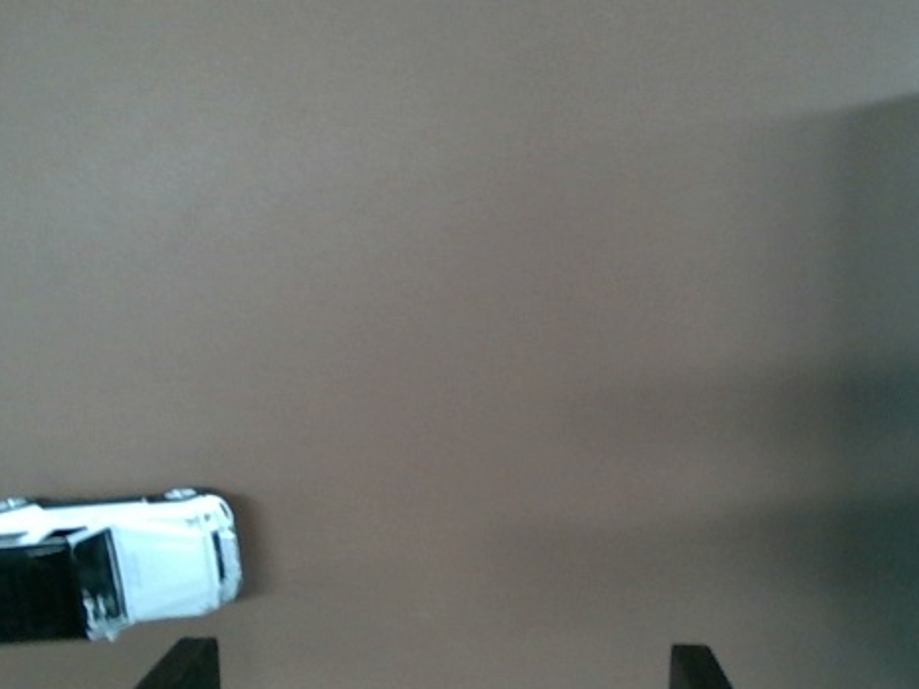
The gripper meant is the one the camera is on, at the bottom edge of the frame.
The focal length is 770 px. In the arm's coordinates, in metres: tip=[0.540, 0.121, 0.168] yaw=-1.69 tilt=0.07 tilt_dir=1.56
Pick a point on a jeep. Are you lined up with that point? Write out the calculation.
Jeep: pixel (72, 561)
Going straight down, the gripper lands at: (498, 467)
Error right in the image: about -0.166 m
Error up in the image: about -0.026 m
Image right, in the arm's axes = (cos(yaw), sin(yaw)) = (cos(-1.69), sin(-1.69)) = (-0.119, -0.993)
Image up, in the arm's axes = (-sin(yaw), cos(yaw)) = (0.993, -0.119)
Move = error right * image right + error up * image up = -0.166 * (-0.119, -0.993) + (-0.026) * (0.993, -0.119) = (-0.006, 0.168) m
Target = tip + move = (0.540, 0.121) + (-0.006, 0.168) = (0.534, 0.289) m
Distance to move = sqrt((-0.006)^2 + 0.168^2) = 0.168 m
Lined up (within 0.02 m)? 0.168 >= 0.02, so no
